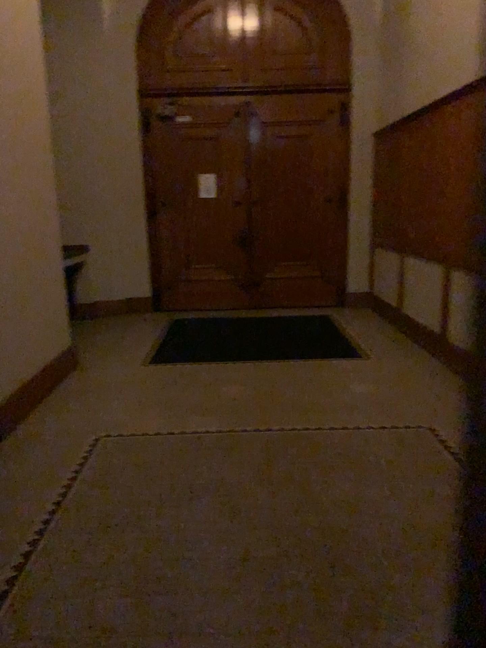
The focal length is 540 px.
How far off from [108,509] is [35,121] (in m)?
3.35

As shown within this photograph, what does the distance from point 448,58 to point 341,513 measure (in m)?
3.69

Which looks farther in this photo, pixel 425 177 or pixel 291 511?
pixel 425 177

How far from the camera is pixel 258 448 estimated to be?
3.17 metres

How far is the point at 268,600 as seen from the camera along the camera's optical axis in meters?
1.96

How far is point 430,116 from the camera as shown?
458cm

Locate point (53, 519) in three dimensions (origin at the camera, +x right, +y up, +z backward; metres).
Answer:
(-0.88, -0.94, -2.50)

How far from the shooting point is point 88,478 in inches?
113

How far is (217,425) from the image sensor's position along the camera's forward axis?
3.52 m

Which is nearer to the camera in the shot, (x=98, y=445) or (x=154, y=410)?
(x=98, y=445)

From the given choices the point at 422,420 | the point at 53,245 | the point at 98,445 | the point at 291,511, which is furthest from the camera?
the point at 53,245

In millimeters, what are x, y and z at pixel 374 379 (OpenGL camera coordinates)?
(1064, -504, -4312)

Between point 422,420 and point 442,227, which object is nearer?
point 422,420

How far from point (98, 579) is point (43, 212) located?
10.9ft

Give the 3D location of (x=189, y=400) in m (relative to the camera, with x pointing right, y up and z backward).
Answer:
(-0.39, -0.62, -3.99)

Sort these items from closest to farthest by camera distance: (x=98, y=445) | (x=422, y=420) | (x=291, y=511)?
(x=291, y=511), (x=98, y=445), (x=422, y=420)

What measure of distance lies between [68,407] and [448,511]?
262 cm

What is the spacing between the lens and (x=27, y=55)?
4.20 meters

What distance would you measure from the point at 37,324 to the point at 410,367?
3.12 meters

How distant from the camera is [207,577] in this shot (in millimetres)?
2086

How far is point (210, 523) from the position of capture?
2432mm

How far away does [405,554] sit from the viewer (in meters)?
2.18

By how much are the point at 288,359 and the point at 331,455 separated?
1.92 metres
